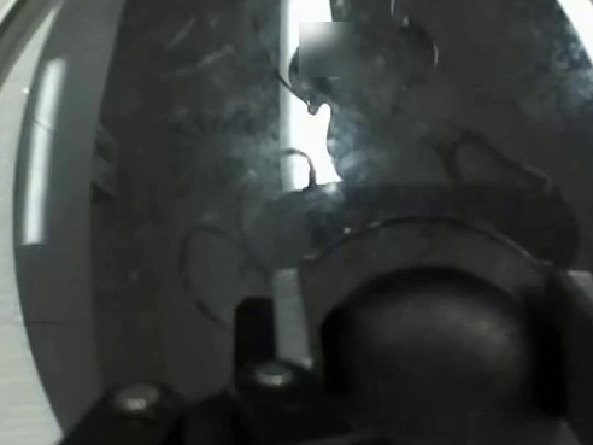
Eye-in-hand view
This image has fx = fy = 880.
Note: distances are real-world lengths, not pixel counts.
**How long would a straight line from the spot at <406, 140> to the spot at <48, 48> be?**
About 9.2 centimeters.

**Estimate the distance from the camera to the spot at <346, 66>.**
About 20.4 centimeters.

**Estimate the distance from the camera to the spot at <48, 48>.**
About 22.0 centimeters.

**Say the depth of the spot at <230, 407>.**
About 12.6 centimeters.

